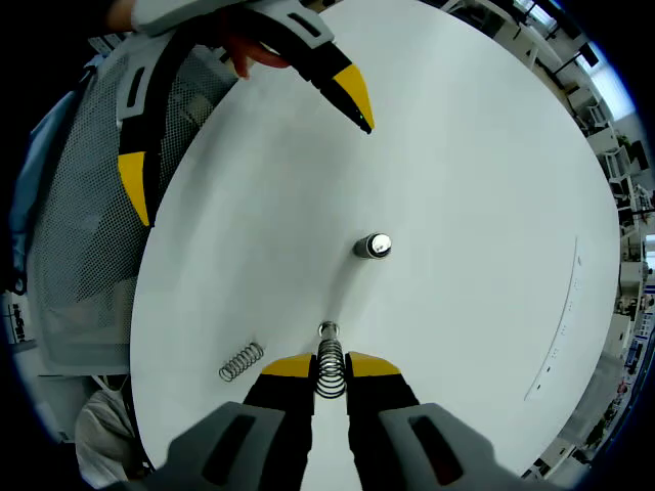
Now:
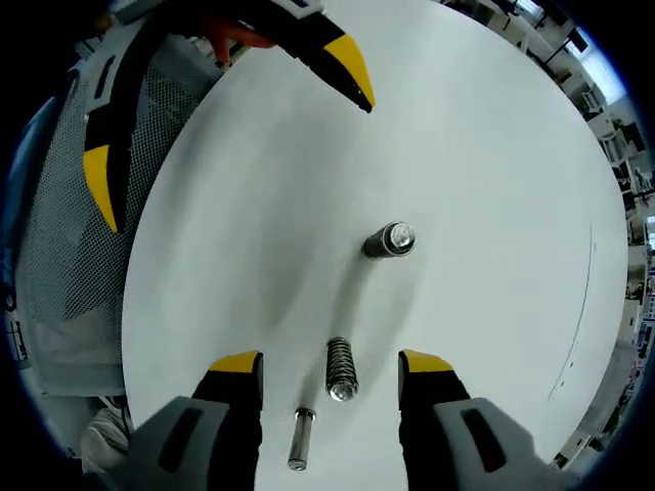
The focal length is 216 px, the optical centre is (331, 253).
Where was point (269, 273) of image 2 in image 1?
[272, 266]
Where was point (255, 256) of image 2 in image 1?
[260, 251]
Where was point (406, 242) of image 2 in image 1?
[384, 249]
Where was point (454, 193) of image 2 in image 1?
[440, 206]
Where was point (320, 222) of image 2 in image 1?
[318, 225]
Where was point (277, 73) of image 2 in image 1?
[287, 83]
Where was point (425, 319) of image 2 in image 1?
[404, 315]
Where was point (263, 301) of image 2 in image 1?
[265, 290]
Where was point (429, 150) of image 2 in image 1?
[420, 165]
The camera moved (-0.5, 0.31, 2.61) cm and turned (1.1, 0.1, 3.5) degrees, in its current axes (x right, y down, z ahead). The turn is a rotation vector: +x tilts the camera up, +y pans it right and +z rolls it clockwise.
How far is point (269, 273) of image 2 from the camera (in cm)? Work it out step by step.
Same point in image 1: (272, 266)
Lens distortion: small
Corrected for the turn = (272, 266) rotated by (-1.1, -0.1, -3.5) degrees = (273, 274)
Disparity in x = 273 - 269 = 4 px, too small to triangulate
Estimated depth: about 14.9 cm
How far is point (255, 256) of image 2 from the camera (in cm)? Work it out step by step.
Same point in image 1: (260, 251)
Lens distortion: small
Corrected for the turn = (260, 251) rotated by (-1.1, -0.1, -3.5) degrees = (260, 259)
Disparity in x = 260 - 255 = 5 px, too small to triangulate
Estimated depth: about 15.0 cm
